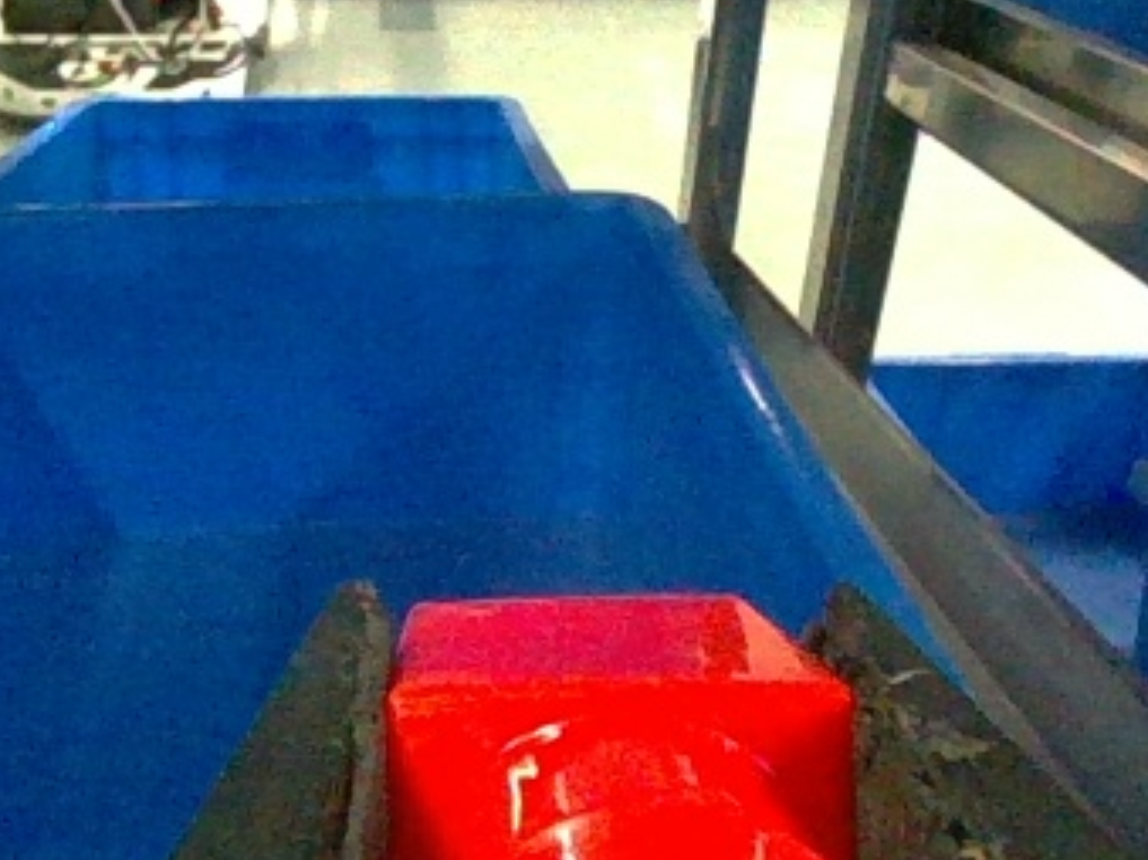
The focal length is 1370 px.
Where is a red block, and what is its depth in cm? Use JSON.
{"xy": [624, 821], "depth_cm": 7.4}
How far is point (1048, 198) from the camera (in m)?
0.770
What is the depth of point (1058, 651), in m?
0.535
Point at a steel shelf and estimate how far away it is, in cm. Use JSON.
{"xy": [855, 76], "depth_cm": 98.6}
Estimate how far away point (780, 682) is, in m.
0.085
